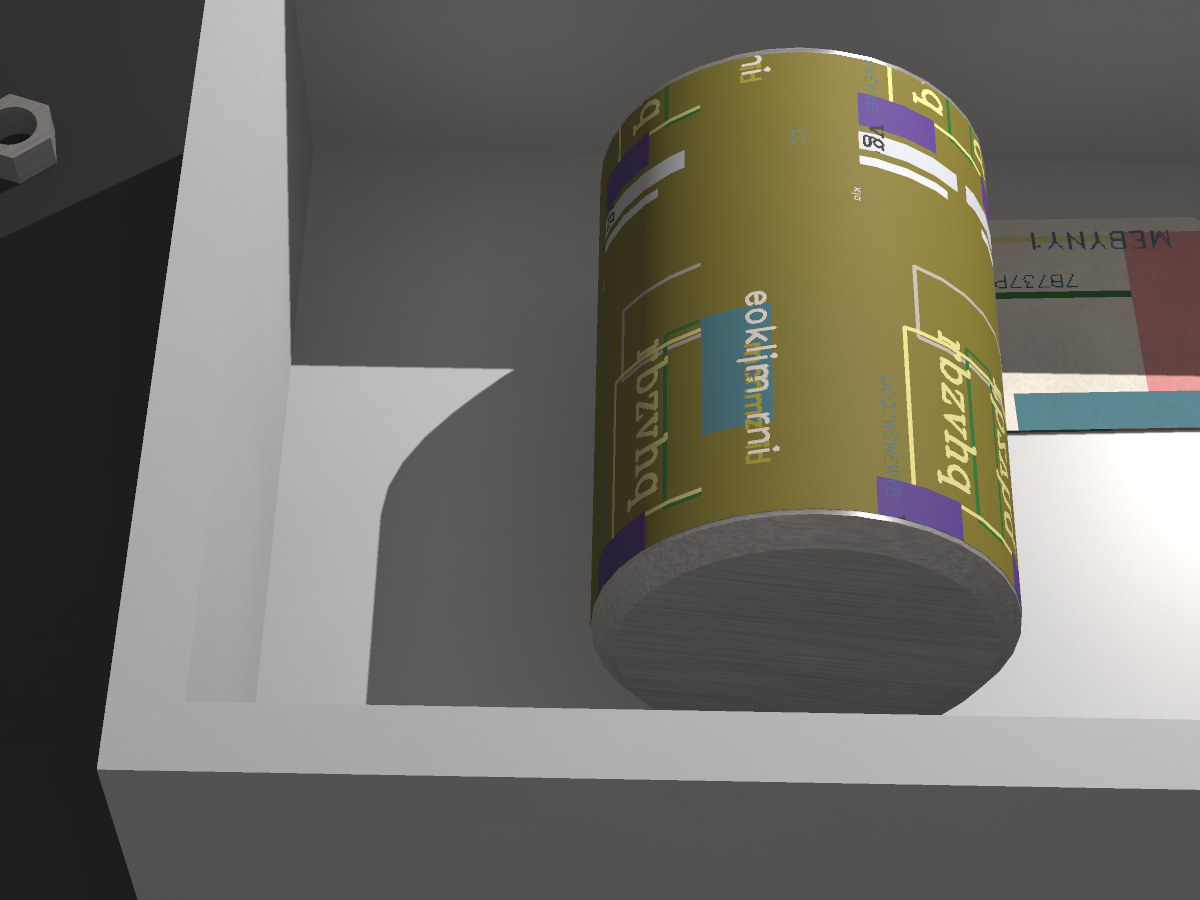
> In terms of distance to the camera, which is greater: point [1102, 361] or point [854, 509]?
point [1102, 361]
> The can near [800, 396] — depth? Answer in m.
0.445
> distance camera point [813, 92]
Answer in m.
0.484
